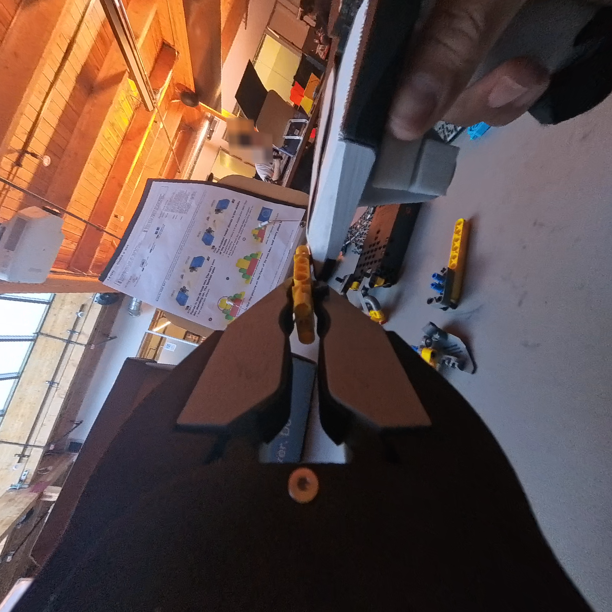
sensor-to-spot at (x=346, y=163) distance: 0.10 metres
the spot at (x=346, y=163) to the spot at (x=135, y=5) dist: 6.09 metres
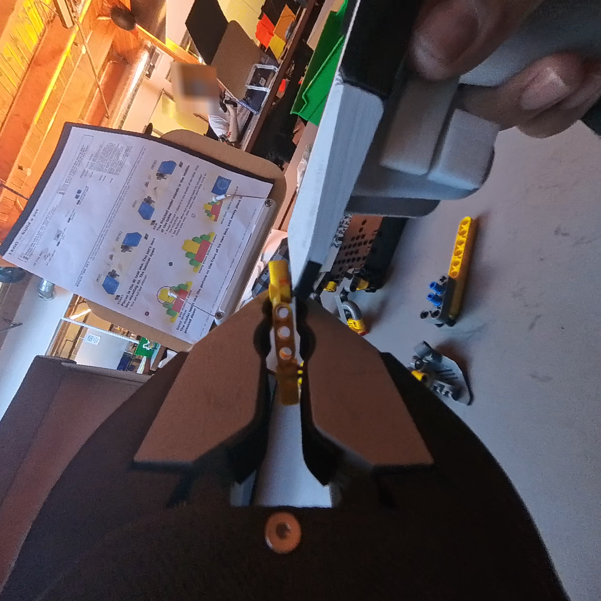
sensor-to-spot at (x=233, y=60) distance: 1.83 metres
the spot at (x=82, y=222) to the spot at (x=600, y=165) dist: 0.62 metres
